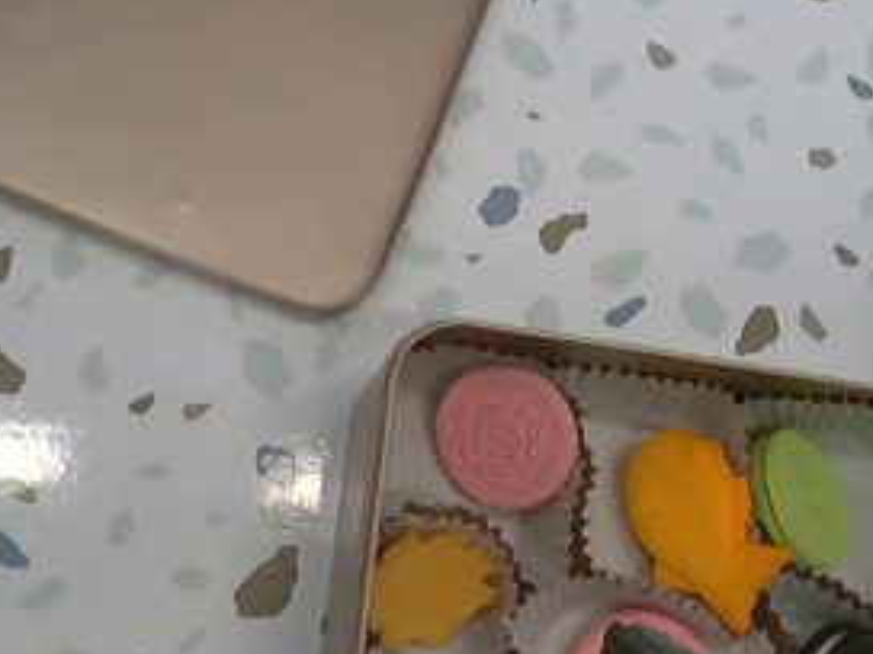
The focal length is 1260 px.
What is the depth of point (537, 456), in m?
0.37
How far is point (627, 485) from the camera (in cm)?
38.6
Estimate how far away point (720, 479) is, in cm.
37.2
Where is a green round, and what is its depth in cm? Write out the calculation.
Location: (800, 492)
Edge pixels: (773, 433), (830, 565)
Span in the image = √((830 - 773)² + (565 - 433)²) = 144 px
Physical span ≈ 4.3 cm
Depth = focal length × physical span / span in the image = 1260 × 4.3 / 144 = 37.6 cm
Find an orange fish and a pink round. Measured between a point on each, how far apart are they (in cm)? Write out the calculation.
Orange fish: pixel (685, 495), depth ≈ 37.4 cm
Pink round: pixel (508, 437), depth ≈ 37.0 cm
Gap in the image plane ≈ 5.6 cm
Depth gap = 37.4 - 37.0 = 0.4 cm
Total distance = √(gap in the image plane² + depth gap²) = √(5.6² + 0.4²) = 5.6 cm
